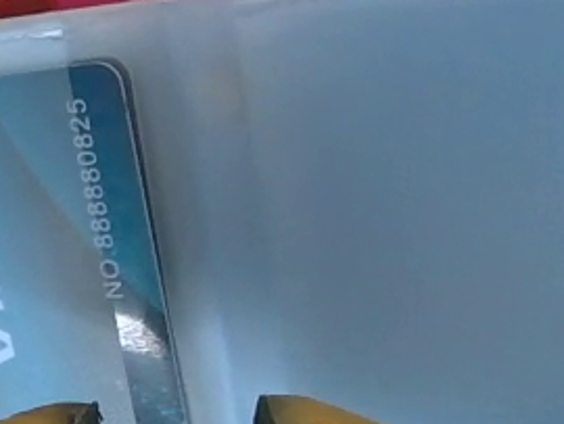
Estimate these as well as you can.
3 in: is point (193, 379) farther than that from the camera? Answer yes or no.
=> Yes
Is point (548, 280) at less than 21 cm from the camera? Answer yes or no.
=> Yes
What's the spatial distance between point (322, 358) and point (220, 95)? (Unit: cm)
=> It comes to 3.6 cm.
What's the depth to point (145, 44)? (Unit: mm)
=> 97 mm from the camera.
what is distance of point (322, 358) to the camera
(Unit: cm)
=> About 10.7 cm.
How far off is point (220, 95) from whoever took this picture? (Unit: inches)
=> Approximately 3.8 in.
